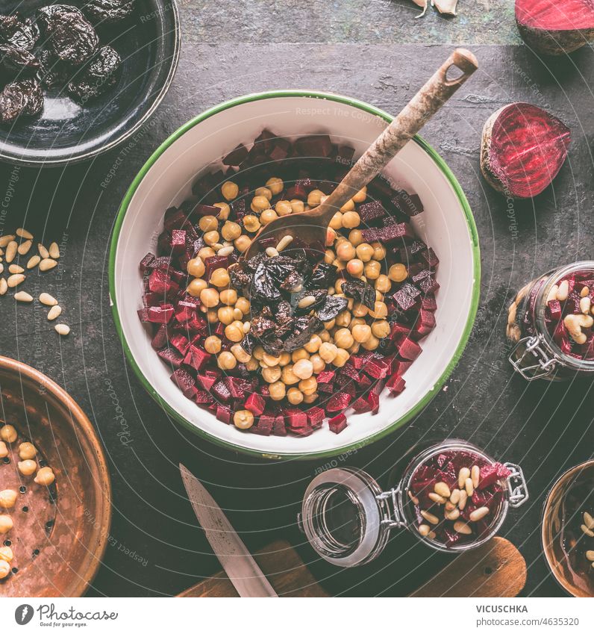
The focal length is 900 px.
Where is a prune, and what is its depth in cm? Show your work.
Position in the image: (69, 33)
Edge pixels: (47, 7), (88, 58)
Size in the image = √((88 − 47)² + (58 − 7)²) = 65 px
Real size ≈ 4.1 cm
Depth = focal length × real size ÷ size in the image = 900 × 4.1 ÷ 65 = 56.8 cm
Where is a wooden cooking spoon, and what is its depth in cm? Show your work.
Position in the image: (373, 156)
Edge pixels: (241, 257), (474, 57)
Size in the image = √((474 − 241)² + (257 − 57)²) = 307 px
Real size ≈ 17.3 cm
Depth = focal length × real size ÷ size in the image = 900 × 17.3 ÷ 307 = 50.7 cm
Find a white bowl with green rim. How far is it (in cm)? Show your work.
Position in the image: (289, 123)
Edge pixels: (127, 195), (474, 317)
Size in the image = √((474 − 127)² + (317 − 195)²) = 368 px
Real size ≈ 21.8 cm
Depth = focal length × real size ÷ size in the image = 900 × 21.8 ÷ 368 = 53.3 cm
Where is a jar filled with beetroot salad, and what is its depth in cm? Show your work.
Position in the image: (412, 502)
Edge pixels: (300, 525), (524, 482)
Size in the image = √((524 − 300)² + (525 − 482)²) = 228 px
Real size ≈ 14.4 cm
Depth = focal length × real size ÷ size in the image = 900 × 14.4 ÷ 228 = 56.8 cm
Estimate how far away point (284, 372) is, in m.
0.555
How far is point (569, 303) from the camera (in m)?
0.563
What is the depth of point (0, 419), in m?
0.588
